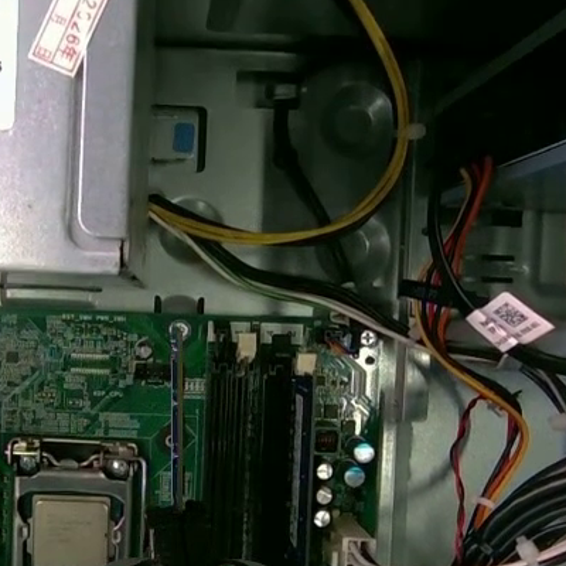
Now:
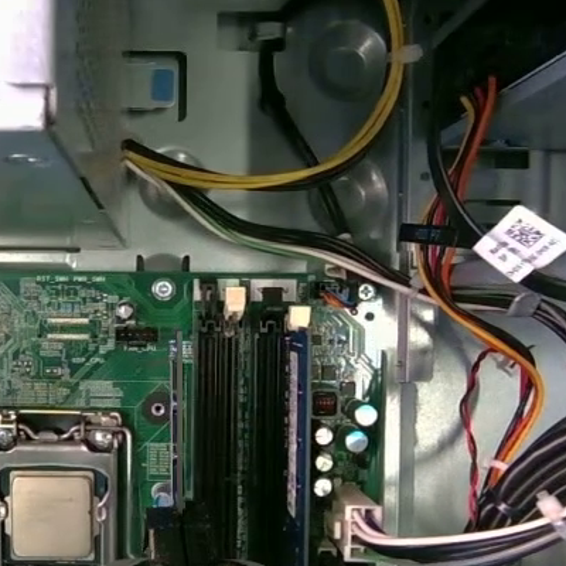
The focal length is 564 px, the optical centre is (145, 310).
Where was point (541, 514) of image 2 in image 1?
[519, 557]
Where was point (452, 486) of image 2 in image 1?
[442, 518]
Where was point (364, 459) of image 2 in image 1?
[361, 492]
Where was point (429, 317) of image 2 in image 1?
[425, 361]
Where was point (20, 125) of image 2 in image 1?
[100, 270]
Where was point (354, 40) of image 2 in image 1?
[364, 100]
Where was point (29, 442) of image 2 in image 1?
[51, 468]
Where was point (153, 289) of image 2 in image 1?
[170, 330]
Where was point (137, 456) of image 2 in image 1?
[151, 484]
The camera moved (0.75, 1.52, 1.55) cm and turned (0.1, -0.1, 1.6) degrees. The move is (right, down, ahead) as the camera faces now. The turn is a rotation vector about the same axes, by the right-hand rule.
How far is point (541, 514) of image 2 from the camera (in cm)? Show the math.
Same point in image 1: (519, 557)
Lens distortion: too large to triangulate
Depth ~ 13.9 cm
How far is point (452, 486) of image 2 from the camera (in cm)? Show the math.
Same point in image 1: (442, 518)
Lens distortion: small
With the camera's turn undone = (442, 518) rotated by (-0.1, 0.1, -1.6) degrees = (449, 511)
Parallax in y = 511 - 486 = 25 px
Pixels from centre = 511 - 310 = 201 px
Depth = (focal length * move down - pixels from centre * move ahead) / parallax = (564 * 1.52 - 201 * 1.55) / 25 = (857.28 - 311.55) / 25 = 545.73 / 25 = 21.8 cm
